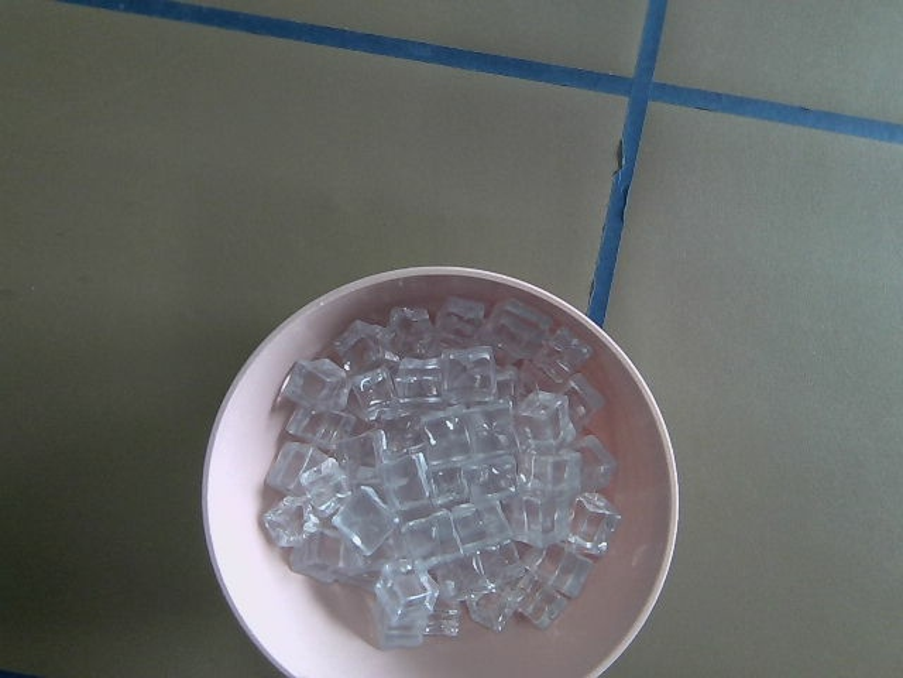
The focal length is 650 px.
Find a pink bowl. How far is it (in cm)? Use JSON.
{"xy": [308, 625], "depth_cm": 31.5}
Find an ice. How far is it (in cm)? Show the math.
Location: (594, 523)
Opposite edges: (581, 551), (603, 496)
Apparent span = sqrt((603 - 581)^2 + (551 - 496)^2) = 59 px
True span ≈ 2.9 cm
Depth = focal length * true span / apparent span = 650 * 2.9 / 59 = 31.9 cm
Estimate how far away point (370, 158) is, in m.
0.364
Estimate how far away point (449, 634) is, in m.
0.332
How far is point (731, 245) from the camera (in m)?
0.361
